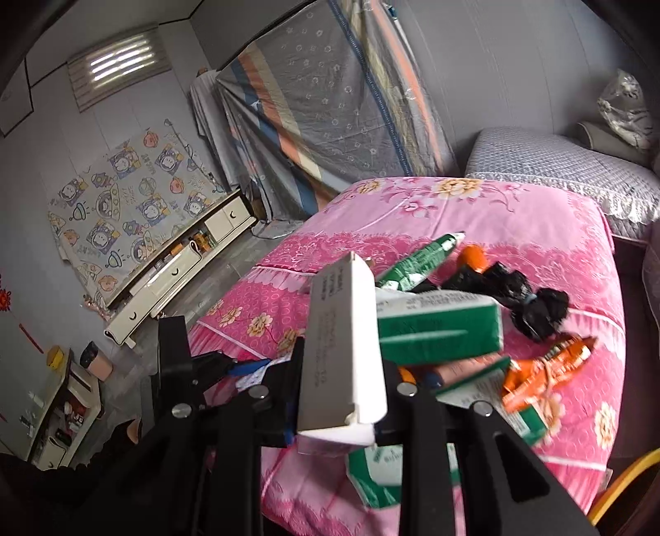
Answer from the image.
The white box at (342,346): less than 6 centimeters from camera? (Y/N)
N

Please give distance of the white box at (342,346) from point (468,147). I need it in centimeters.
Approx. 202.5 centimeters

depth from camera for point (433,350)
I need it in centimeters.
Approx. 20.5 centimeters

